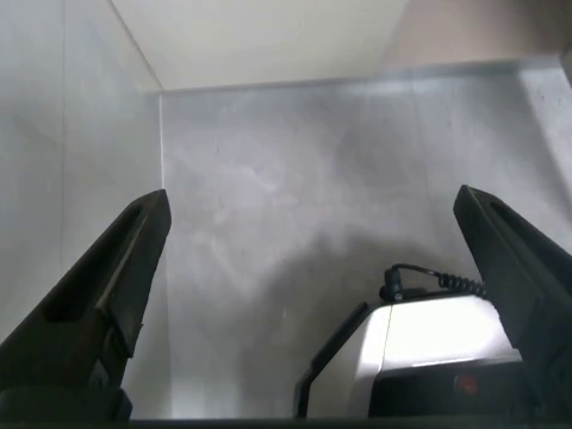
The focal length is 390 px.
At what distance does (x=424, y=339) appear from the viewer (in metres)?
0.534

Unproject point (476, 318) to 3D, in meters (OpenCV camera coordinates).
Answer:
(0.262, 0.144, 0.536)

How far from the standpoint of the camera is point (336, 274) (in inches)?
30.89

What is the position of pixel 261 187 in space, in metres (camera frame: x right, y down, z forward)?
(-0.051, -0.055, 0.809)

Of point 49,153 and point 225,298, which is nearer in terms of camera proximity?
point 49,153

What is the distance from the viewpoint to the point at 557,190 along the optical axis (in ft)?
2.719

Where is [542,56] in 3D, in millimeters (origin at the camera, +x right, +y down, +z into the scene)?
(489, -301, 743)

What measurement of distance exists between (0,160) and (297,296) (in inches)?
22.18

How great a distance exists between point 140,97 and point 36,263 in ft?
1.407

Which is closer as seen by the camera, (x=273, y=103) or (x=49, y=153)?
(x=49, y=153)

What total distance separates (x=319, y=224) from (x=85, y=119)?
47.0 cm

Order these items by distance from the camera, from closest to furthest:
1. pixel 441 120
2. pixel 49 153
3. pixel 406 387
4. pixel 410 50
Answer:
pixel 49 153
pixel 406 387
pixel 410 50
pixel 441 120

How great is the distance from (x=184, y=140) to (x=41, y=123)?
43.7 centimetres

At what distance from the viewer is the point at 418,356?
0.533m

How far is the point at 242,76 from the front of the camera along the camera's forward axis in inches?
26.76

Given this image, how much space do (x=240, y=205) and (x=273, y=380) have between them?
35.0 cm

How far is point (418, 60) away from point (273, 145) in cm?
32.1

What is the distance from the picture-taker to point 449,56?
2.367 ft

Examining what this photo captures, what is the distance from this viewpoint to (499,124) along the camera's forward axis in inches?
33.46

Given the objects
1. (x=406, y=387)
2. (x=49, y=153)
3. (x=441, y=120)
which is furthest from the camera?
(x=441, y=120)

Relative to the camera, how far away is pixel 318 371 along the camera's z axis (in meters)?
0.546

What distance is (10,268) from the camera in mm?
321

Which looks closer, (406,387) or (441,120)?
(406,387)
